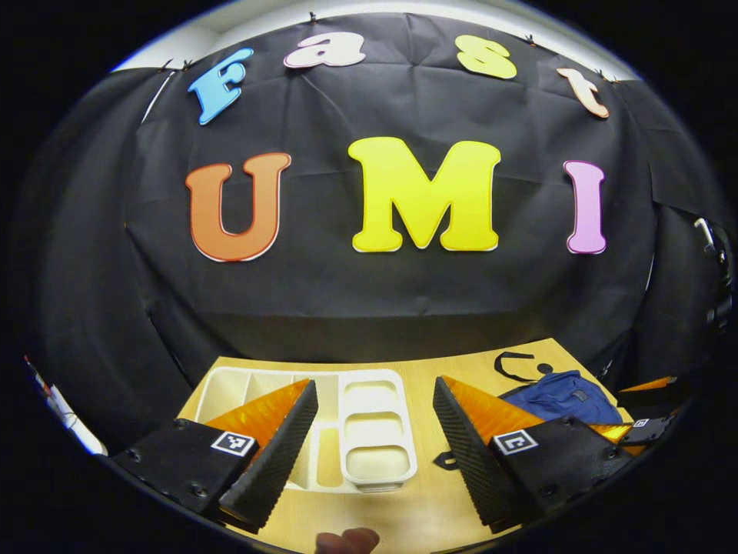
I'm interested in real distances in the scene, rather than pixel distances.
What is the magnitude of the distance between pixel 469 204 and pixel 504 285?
0.810 ft

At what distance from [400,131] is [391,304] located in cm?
44.4

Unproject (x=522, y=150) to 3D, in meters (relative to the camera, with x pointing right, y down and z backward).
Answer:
(0.372, -0.359, -0.436)

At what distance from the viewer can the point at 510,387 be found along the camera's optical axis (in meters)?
0.479

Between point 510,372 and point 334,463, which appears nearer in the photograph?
point 334,463

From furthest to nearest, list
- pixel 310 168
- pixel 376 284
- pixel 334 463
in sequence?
pixel 376 284 > pixel 310 168 > pixel 334 463

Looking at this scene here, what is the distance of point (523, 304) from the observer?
565 millimetres

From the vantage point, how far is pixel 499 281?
544 millimetres

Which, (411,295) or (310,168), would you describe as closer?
(310,168)

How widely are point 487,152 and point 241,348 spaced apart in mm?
855

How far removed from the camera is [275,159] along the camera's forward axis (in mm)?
447

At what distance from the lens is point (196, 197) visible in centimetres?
44.9

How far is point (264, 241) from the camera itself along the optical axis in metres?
0.501

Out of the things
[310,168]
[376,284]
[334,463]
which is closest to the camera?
[334,463]

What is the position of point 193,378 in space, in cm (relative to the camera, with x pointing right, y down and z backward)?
(-62.6, 39.7, -62.1)

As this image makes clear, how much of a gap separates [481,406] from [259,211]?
0.538 meters

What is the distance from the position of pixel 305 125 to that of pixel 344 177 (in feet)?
0.569

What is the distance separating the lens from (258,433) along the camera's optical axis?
0.243 feet

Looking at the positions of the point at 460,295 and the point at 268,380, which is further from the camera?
the point at 460,295

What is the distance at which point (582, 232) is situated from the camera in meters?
0.458

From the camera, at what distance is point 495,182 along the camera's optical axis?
467 millimetres

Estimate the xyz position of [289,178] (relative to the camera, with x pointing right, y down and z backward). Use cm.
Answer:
(-17.2, -23.9, -46.3)

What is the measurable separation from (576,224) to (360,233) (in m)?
0.575
